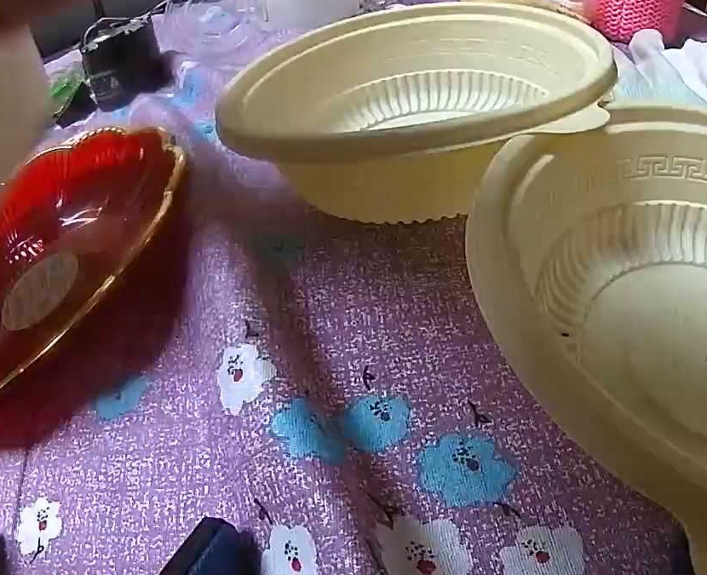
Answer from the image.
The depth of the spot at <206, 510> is 118 mm.
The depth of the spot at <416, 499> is 112 mm.
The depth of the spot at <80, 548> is 115 mm.
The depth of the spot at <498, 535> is 102 mm.
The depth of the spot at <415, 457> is 120 mm.
